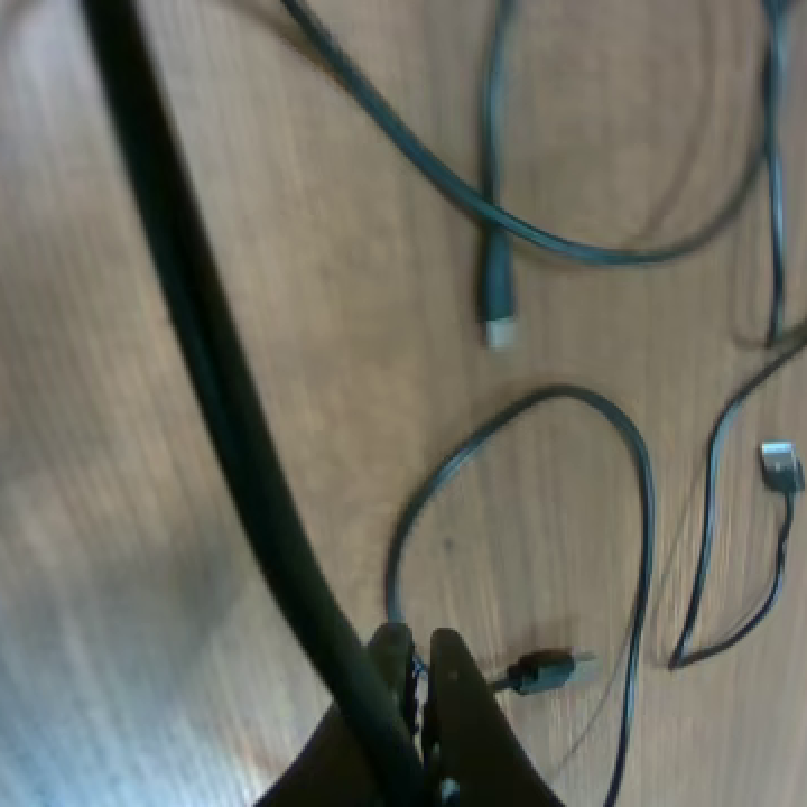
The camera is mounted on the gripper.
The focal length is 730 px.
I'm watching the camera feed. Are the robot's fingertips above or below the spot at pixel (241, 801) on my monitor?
In the photo, the robot's fingertips are above the spot at pixel (241, 801).

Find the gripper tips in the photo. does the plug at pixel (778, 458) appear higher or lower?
The plug at pixel (778, 458) is higher in the photo.

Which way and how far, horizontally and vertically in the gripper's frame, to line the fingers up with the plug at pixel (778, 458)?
Move 153 millimeters right and 86 millimeters down.

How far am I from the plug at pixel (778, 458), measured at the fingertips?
Distance is 267 millimeters.

